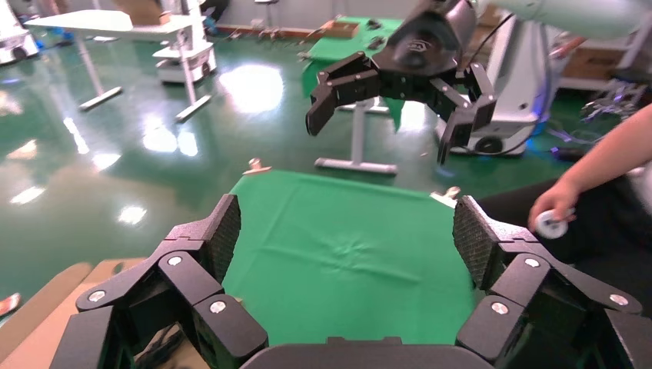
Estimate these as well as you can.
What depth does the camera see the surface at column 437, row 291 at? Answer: 638 millimetres.
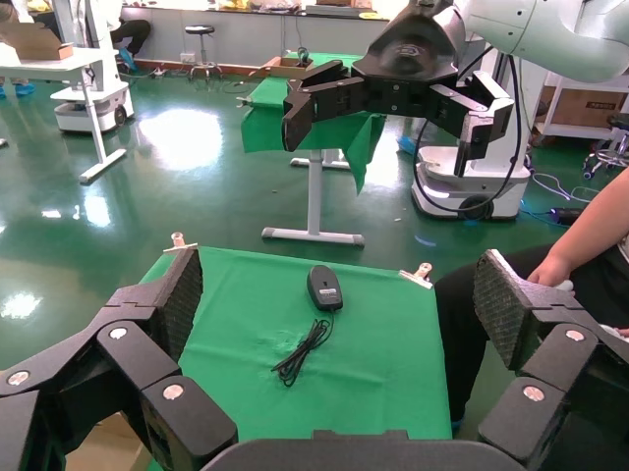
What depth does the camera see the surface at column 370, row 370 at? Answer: 691 millimetres.
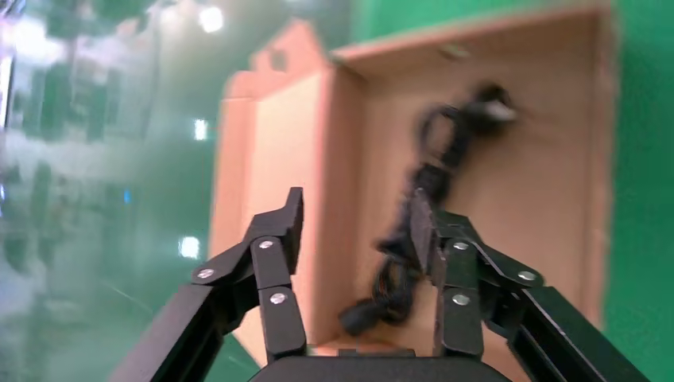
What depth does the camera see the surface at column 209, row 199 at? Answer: 455 millimetres.
